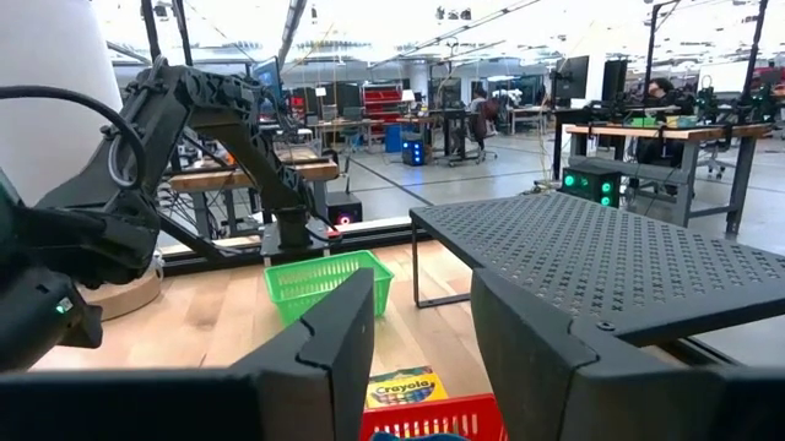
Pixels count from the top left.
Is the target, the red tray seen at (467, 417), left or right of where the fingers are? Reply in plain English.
Pretty sure it's right.
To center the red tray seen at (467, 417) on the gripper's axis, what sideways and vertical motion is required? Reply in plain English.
It's 4 centimeters right and 18 centimeters down in the gripper's frame.
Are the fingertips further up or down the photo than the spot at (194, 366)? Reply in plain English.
The fingertips are further up in the photo.
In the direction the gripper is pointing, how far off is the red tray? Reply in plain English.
12 centimeters ahead.
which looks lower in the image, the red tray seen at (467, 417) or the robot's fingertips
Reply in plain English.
The red tray seen at (467, 417) is lower in the image.
